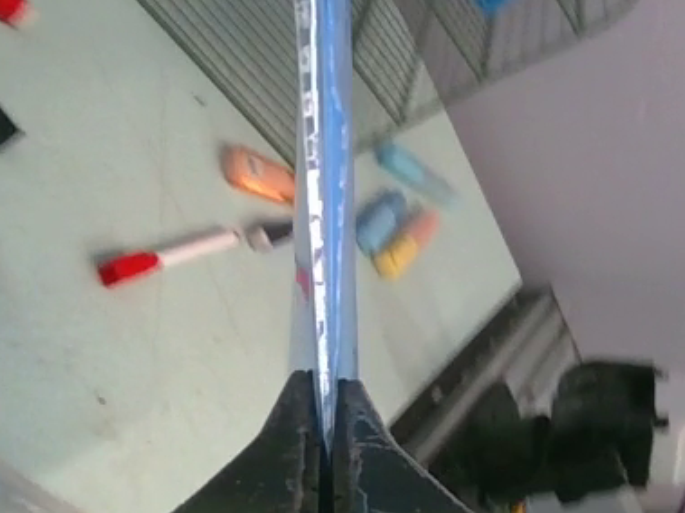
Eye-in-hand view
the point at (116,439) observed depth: 36.3 cm
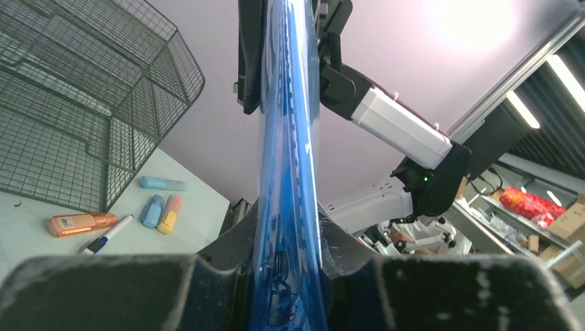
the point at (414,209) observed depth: 49.6 cm
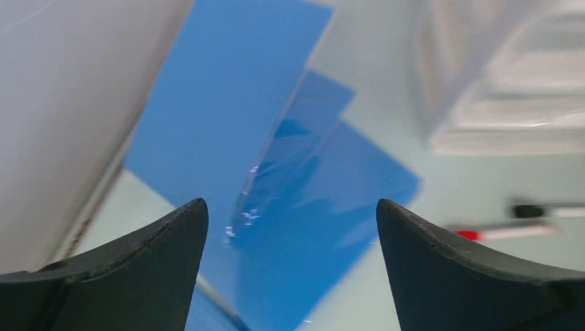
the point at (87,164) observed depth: 41.5 cm
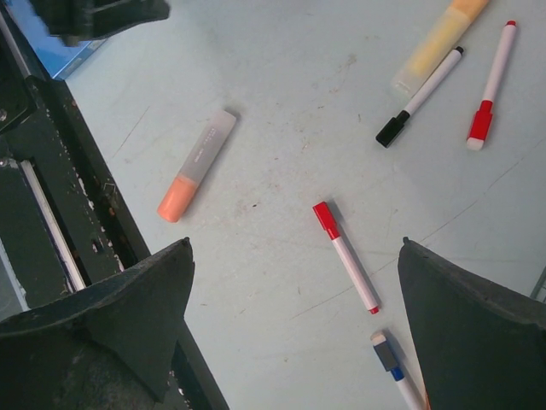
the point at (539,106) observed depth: 28.5 cm
